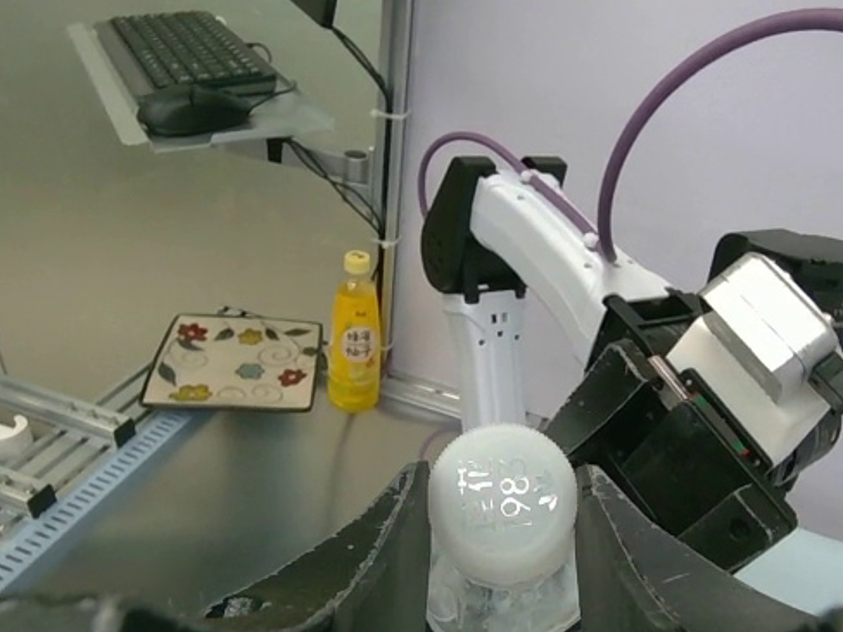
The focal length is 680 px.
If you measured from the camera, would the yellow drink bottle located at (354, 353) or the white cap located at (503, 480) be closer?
white cap
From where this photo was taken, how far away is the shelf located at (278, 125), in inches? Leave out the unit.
26.4
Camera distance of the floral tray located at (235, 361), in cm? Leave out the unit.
93.7
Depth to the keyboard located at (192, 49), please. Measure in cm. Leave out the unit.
78.3
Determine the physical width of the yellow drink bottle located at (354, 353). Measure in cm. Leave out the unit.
5.7
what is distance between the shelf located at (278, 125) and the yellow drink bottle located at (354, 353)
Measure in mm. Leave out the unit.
284
